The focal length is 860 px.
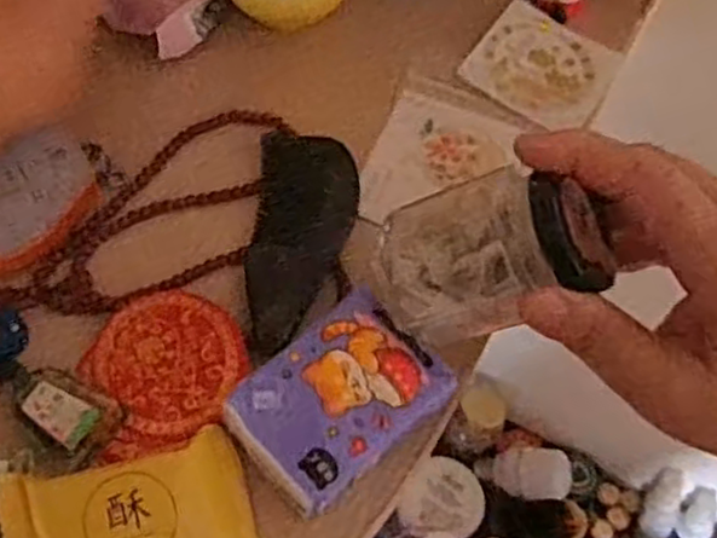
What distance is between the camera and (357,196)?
1.264ft

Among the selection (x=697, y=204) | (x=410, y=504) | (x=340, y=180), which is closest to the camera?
(x=697, y=204)

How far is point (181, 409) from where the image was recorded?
32.6 cm

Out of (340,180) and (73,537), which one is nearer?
(73,537)

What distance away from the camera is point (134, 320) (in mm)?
339

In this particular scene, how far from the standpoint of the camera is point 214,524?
0.297 metres

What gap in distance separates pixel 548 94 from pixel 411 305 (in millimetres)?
166

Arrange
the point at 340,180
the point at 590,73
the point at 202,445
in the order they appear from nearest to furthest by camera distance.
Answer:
the point at 202,445 → the point at 340,180 → the point at 590,73

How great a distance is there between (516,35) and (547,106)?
0.142 ft

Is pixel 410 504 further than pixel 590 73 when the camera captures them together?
Yes

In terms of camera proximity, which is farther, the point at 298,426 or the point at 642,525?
the point at 642,525

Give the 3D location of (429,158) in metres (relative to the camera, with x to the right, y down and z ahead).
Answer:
(0.031, -0.051, 0.409)

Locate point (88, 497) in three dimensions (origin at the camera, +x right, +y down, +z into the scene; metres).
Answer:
(-0.094, 0.080, 0.288)

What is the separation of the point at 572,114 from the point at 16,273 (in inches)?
10.58

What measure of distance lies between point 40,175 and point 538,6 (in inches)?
10.41

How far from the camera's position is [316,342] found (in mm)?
326

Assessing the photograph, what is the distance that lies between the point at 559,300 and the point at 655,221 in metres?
0.038

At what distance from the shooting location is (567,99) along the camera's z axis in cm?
43.7

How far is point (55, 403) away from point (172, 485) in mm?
57

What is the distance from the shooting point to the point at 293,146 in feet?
1.291

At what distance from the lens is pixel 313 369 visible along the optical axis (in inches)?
12.50

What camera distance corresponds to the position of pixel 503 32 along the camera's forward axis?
44.9 cm

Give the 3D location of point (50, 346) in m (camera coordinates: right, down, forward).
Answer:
(-0.122, 0.031, 0.328)
